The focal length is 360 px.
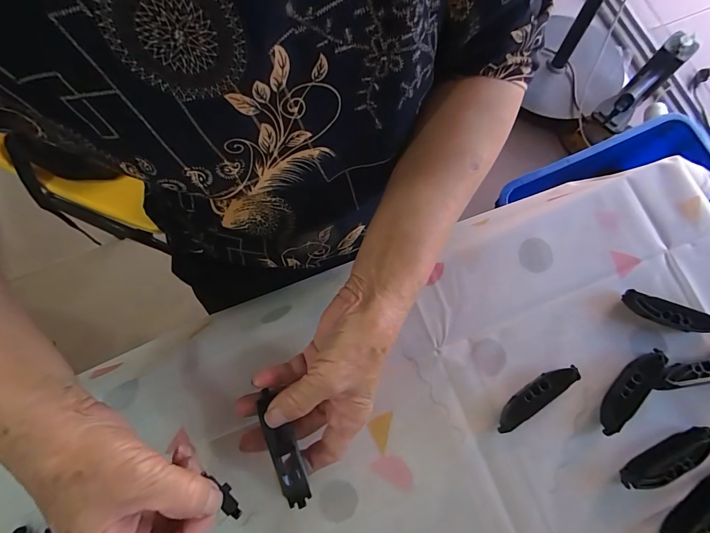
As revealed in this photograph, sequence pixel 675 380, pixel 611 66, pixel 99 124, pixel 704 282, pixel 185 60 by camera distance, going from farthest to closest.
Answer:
pixel 611 66 → pixel 704 282 → pixel 675 380 → pixel 99 124 → pixel 185 60

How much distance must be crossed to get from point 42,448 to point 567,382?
0.350 metres

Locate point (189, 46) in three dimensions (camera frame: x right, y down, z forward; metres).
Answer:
(-0.082, -0.110, 0.190)

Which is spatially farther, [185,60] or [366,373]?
[366,373]

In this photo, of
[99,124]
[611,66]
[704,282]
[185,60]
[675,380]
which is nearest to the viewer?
[185,60]

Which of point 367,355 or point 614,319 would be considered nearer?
point 367,355

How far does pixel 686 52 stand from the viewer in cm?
73.5

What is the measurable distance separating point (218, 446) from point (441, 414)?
0.190 metres

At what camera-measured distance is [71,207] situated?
71.4 cm

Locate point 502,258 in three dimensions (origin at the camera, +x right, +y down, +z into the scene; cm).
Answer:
(13.7, -0.7, 32.2)

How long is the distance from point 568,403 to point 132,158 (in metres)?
0.382

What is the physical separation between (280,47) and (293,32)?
10mm

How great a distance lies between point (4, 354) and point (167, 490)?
0.129m

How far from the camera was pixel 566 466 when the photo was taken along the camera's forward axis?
0.276m

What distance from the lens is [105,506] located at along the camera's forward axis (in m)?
0.194

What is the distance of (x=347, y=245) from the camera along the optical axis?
15.62 inches

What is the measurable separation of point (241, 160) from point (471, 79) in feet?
0.584

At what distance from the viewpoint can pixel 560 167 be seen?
0.634m

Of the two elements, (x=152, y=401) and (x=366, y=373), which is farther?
(x=152, y=401)

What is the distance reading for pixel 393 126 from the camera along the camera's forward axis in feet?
0.857

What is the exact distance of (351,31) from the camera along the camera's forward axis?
0.204m

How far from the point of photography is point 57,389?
8.85 inches

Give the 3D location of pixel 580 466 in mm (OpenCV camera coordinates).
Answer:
(187, 166, 276)
